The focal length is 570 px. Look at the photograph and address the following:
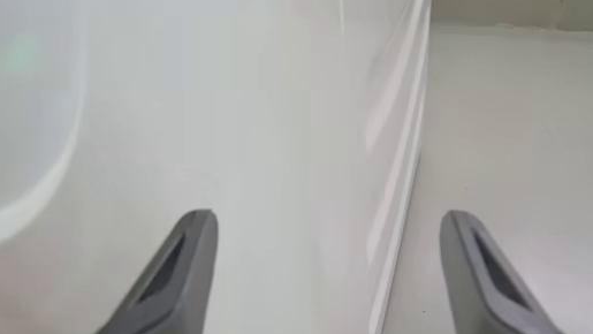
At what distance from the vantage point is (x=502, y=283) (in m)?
0.083

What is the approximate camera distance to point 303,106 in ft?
0.590

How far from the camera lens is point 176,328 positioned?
0.079 m

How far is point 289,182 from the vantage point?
20.1 cm

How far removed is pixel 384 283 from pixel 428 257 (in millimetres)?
121

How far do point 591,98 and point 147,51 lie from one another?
723 millimetres

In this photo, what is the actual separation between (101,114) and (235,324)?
124mm

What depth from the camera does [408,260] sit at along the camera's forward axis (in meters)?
0.566

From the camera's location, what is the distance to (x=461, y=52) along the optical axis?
2.770ft

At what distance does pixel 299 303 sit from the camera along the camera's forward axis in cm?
24.9

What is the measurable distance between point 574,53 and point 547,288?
436mm

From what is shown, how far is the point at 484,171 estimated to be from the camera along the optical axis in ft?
2.181

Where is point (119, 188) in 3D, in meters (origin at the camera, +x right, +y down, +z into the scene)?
(-0.072, 0.008, 0.229)

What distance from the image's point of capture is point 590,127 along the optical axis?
0.707m

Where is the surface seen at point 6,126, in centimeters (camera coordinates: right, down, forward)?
(-13.2, -1.9, 25.6)

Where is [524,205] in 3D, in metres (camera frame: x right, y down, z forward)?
(0.251, 0.042, 0.621)
